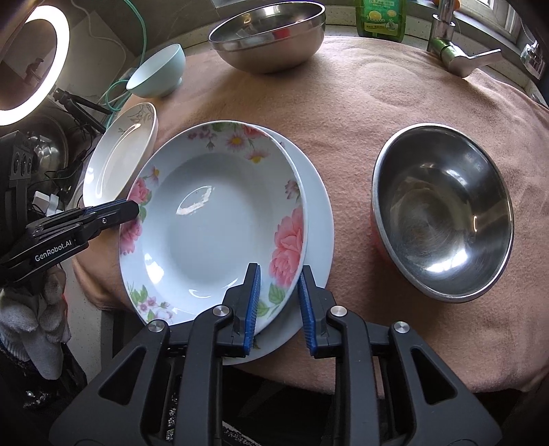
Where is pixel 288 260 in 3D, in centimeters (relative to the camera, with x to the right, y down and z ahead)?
(0.8, 2.6, 12.6)

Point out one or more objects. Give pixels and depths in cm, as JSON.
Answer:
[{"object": "red-sided steel bowl", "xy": [442, 213], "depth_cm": 12.1}, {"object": "white plate", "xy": [318, 205], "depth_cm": 13.5}]

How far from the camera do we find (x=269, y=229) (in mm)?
148

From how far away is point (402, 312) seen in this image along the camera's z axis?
0.125m

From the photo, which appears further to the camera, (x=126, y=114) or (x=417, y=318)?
(x=126, y=114)

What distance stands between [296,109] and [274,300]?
6.85 inches

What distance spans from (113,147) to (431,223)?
43.2 cm

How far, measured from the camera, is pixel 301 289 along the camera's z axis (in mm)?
103

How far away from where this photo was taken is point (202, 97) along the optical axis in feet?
0.778

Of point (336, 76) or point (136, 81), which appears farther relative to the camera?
point (136, 81)

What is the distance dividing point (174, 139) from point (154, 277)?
0.124 meters

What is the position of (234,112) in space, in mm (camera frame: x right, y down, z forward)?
(-46, -116, 212)

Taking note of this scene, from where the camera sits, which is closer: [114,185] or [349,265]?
[349,265]

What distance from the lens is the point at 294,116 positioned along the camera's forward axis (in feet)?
0.622

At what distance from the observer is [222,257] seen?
15.8 centimetres

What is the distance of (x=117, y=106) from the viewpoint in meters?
0.361

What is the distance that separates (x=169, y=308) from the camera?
142 millimetres

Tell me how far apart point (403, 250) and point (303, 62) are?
24.0 centimetres
